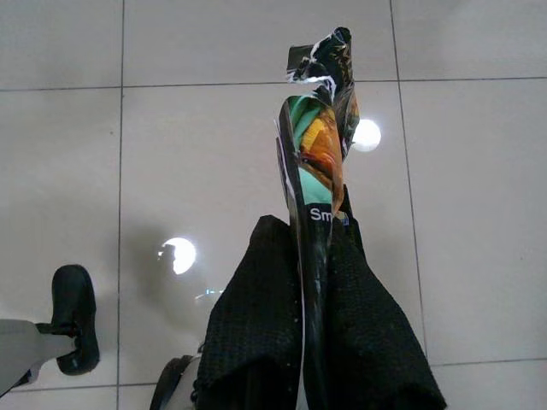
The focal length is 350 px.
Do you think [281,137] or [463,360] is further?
[463,360]

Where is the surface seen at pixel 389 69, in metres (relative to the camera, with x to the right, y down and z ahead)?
(0.249, -0.283, 0.728)

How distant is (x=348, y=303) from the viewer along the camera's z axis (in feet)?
0.210

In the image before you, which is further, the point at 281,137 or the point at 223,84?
the point at 223,84

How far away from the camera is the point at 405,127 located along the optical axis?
71.1 cm

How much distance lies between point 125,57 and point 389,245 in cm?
65.7

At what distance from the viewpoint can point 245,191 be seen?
0.677 meters

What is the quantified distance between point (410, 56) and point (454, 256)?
0.430 metres

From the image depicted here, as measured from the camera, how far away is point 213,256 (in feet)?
2.167

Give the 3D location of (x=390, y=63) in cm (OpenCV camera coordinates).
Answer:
(25.1, -29.6, 72.9)

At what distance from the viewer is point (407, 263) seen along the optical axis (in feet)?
2.261

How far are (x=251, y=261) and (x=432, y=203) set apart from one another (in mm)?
711

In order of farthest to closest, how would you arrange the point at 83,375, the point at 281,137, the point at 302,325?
the point at 83,375, the point at 281,137, the point at 302,325

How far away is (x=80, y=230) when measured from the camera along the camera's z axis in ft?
2.164

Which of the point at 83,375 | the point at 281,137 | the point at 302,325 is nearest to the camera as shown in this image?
the point at 302,325

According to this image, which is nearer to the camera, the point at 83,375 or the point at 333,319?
the point at 333,319

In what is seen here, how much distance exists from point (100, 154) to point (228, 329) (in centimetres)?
71.5

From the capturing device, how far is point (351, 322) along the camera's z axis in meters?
0.061

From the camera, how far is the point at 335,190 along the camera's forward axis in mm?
81

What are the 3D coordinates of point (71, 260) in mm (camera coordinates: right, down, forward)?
(-384, 112, 651)

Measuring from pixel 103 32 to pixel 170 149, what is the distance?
11.14 inches

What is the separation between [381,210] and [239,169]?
0.982 ft

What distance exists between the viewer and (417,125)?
715 millimetres
